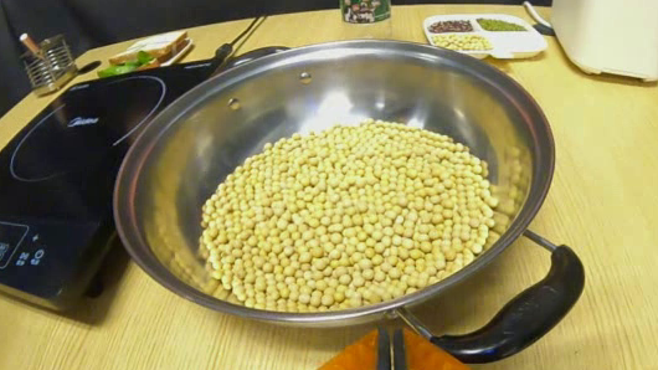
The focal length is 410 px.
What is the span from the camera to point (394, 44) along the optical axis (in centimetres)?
29.5

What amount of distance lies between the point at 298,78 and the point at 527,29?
0.364 metres

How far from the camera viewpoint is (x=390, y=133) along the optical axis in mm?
298

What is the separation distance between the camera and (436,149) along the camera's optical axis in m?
0.273

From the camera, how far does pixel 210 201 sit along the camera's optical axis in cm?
27.7

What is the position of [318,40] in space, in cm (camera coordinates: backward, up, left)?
(-55.2, 24.1, 2.1)

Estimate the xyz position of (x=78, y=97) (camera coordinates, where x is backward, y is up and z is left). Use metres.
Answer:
(-0.405, 0.113, 0.310)

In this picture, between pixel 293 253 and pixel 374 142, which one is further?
pixel 374 142

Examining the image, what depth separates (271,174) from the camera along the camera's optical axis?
288 millimetres

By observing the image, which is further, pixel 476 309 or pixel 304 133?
pixel 304 133

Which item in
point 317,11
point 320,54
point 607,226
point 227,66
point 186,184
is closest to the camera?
point 607,226

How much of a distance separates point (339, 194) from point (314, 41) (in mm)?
380

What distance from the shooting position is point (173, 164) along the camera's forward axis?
26.6 centimetres

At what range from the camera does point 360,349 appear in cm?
12.6

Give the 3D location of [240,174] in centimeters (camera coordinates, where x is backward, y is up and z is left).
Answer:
(-29.5, 0.8, 6.7)

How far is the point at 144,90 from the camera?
37.5 centimetres

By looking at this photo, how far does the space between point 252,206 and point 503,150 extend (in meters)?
0.169

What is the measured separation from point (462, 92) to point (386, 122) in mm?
68

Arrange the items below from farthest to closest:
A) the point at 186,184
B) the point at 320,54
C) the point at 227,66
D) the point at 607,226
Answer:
the point at 227,66 → the point at 320,54 → the point at 186,184 → the point at 607,226

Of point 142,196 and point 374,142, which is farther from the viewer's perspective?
point 374,142

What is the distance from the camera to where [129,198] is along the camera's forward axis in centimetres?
21.7

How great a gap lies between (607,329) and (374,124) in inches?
9.28

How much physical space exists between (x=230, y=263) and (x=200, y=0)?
70.9cm
